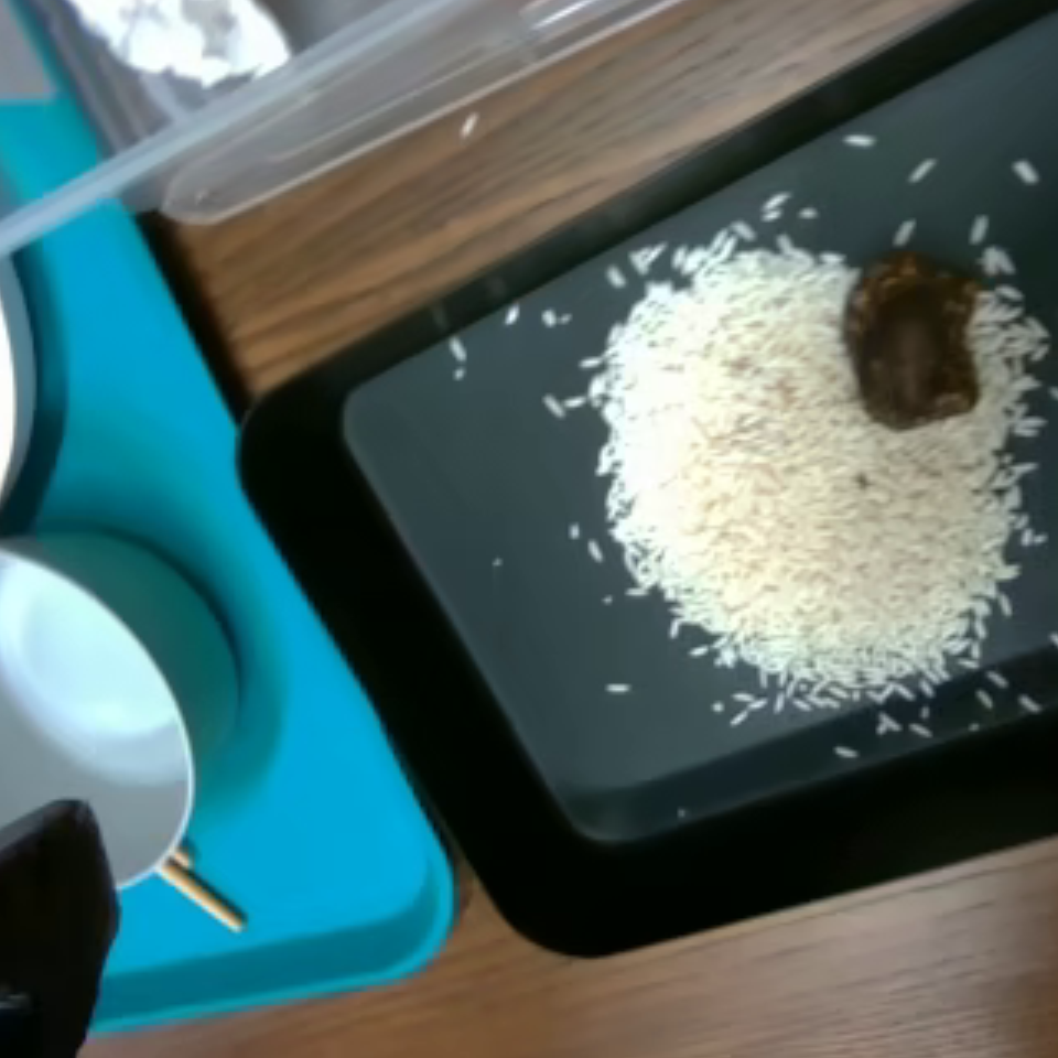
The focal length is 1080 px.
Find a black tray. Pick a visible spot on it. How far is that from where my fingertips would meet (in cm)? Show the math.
Where the fingertips would meet: at (613, 866), depth ~ 9.5 cm
Black tray: at (649, 821), depth ~ 33.8 cm
Forward = object depth - fingertip depth = 33.8 - 9.5 = 24.3 cm
Right of the fingertips ~ 1.1 cm
Down from the fingertips ~ 7.5 cm
Straight-line distance = sqrt(forward**2 + right**2 + down**2) = sqrt(24.3**2 + 1.1**2 + 7.5**2) = 25.5 cm
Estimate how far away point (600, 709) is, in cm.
32.8
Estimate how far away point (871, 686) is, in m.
0.303
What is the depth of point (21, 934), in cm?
8.1
